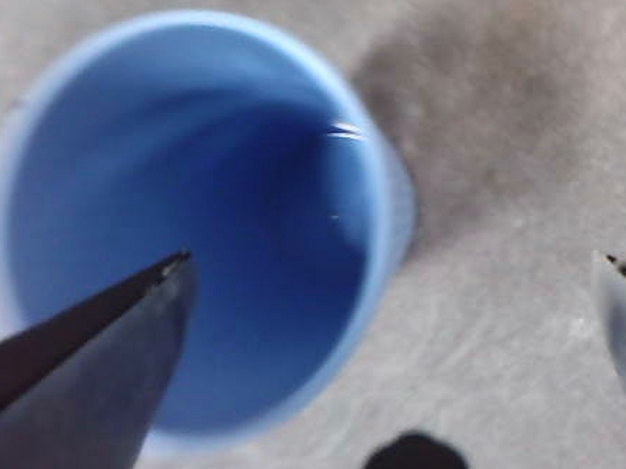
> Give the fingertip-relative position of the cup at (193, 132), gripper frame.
Left: 5.7 cm, up: 1.3 cm and forward: 4.9 cm.
